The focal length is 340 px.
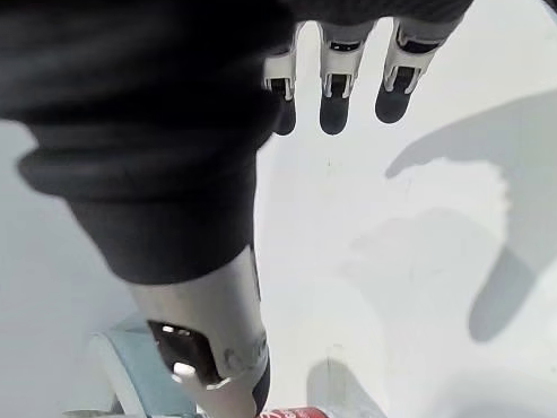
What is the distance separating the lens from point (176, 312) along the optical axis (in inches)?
2.41

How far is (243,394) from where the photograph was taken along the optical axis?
0.255ft

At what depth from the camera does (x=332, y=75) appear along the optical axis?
14.5 cm

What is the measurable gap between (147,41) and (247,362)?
2.50 inches

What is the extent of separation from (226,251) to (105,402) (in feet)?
2.518

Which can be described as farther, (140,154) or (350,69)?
(350,69)

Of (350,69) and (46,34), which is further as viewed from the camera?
(350,69)

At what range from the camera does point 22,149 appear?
63.1cm

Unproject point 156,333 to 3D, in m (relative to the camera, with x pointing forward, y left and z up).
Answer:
(0.066, 0.024, -0.024)

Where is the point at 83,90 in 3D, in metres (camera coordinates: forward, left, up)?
(0.044, 0.025, 0.015)

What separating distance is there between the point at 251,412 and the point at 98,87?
0.258 ft

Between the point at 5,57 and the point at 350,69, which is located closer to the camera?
the point at 5,57

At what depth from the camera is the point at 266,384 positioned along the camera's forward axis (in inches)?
3.28

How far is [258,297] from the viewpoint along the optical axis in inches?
2.87

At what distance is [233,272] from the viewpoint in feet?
0.205

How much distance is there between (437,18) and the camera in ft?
0.237

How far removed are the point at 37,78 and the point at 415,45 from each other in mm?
108

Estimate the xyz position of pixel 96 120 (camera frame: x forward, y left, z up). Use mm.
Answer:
(46, 25, 12)

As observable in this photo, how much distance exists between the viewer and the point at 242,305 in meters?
0.067

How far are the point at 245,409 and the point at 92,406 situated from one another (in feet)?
2.646
